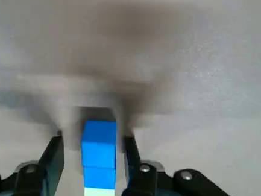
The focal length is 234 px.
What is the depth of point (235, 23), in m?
0.114
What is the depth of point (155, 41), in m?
0.120
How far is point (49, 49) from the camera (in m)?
0.125
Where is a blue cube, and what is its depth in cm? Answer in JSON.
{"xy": [99, 142], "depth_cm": 12.8}
